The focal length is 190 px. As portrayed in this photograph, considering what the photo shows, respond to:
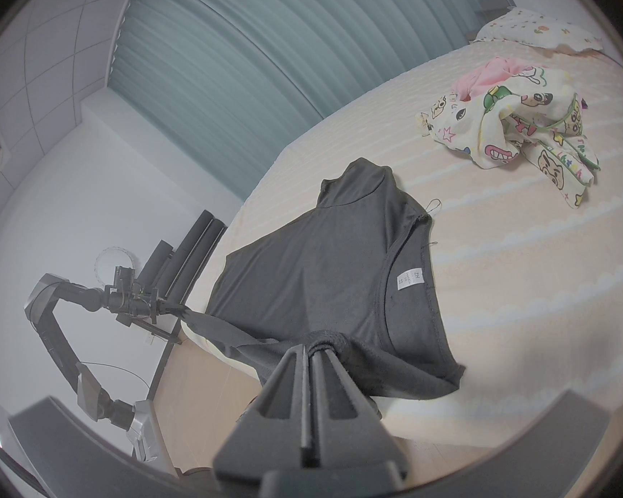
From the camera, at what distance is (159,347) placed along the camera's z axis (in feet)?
5.22

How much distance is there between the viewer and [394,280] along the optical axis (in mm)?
207

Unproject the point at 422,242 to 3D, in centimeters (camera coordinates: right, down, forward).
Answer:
(13.7, -0.8, 21.2)

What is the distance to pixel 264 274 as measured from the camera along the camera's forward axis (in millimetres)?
413

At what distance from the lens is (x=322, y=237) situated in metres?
0.35

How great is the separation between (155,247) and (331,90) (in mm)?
2330

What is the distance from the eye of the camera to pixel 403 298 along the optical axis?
184 millimetres

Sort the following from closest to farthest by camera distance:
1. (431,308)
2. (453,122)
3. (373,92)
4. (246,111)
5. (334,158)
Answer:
1. (431,308)
2. (453,122)
3. (334,158)
4. (373,92)
5. (246,111)

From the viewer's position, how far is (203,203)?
6.838 ft

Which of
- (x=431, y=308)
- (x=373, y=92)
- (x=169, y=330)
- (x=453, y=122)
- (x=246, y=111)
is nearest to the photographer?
(x=431, y=308)

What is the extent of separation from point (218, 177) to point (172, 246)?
3.585 ft

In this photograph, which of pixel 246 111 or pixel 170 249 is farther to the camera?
pixel 170 249

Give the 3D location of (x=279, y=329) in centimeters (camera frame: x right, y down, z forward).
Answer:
(-5.0, 12.6, 27.8)

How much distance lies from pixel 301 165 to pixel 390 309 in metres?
0.71

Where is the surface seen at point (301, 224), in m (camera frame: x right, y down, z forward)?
(-0.023, -0.057, 0.428)

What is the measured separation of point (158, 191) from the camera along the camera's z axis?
1.76 m

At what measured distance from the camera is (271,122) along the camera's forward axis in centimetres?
156.2

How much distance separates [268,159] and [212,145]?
725mm

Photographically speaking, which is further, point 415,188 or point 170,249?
point 170,249

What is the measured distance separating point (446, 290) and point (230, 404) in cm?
117.7

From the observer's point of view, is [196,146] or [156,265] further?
[196,146]

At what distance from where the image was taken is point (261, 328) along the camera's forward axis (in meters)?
0.31

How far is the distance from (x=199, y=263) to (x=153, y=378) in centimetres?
149.1
